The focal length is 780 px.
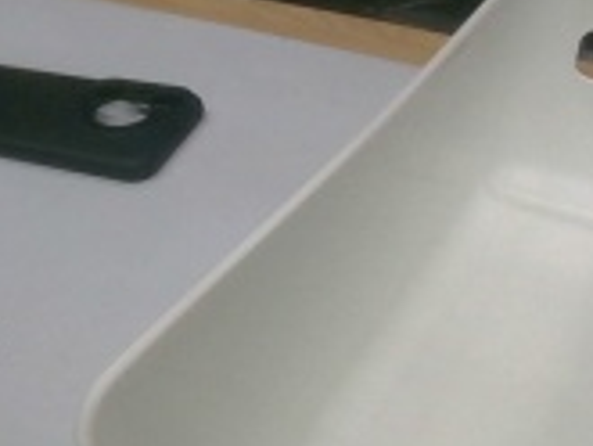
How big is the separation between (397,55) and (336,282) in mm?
320

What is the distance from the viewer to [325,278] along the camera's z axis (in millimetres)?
220

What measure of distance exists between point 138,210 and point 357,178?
15.5cm

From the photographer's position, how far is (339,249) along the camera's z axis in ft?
0.728

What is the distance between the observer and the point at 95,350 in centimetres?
27.8

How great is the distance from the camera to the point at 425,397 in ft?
0.860

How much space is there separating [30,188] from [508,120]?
0.218 m

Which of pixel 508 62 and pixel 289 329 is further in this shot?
pixel 508 62

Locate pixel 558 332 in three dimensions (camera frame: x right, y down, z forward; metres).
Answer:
(0.092, 0.039, 0.286)

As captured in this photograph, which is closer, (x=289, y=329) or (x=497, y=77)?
(x=289, y=329)

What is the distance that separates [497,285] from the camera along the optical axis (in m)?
0.306

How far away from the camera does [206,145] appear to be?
0.391 m

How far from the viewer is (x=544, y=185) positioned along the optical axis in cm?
35.2

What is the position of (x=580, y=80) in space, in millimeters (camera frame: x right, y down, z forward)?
(116, -59, 330)

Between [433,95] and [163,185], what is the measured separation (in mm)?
152

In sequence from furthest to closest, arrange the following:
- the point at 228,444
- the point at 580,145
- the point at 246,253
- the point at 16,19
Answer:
the point at 16,19 > the point at 580,145 > the point at 228,444 > the point at 246,253

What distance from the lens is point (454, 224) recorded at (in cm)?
32.3

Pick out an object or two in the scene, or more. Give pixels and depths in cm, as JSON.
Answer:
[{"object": "tray", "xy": [476, 311], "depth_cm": 29.4}]
